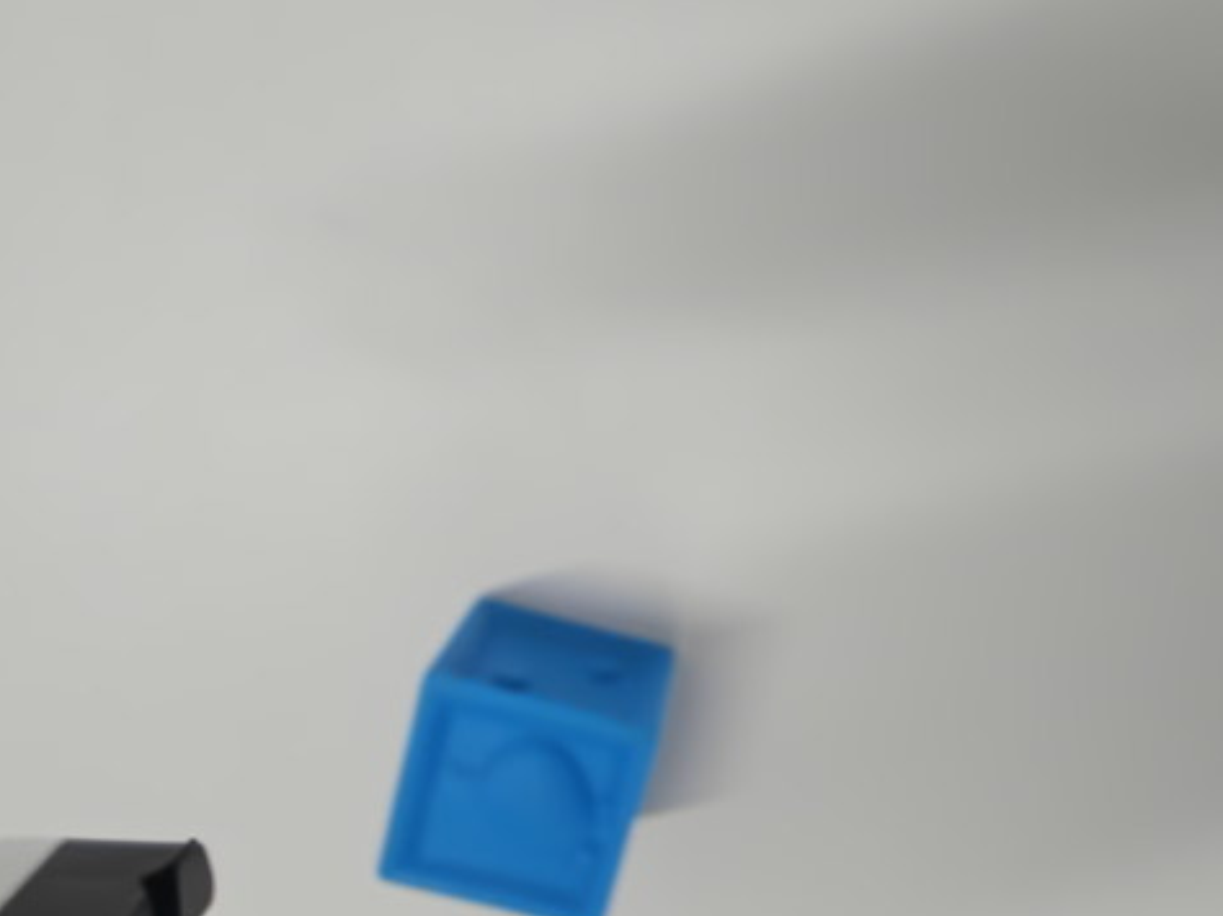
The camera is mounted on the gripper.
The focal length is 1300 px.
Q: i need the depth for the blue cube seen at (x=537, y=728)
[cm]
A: ~29.4 centimetres
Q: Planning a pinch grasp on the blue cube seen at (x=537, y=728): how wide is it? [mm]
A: ~53 millimetres
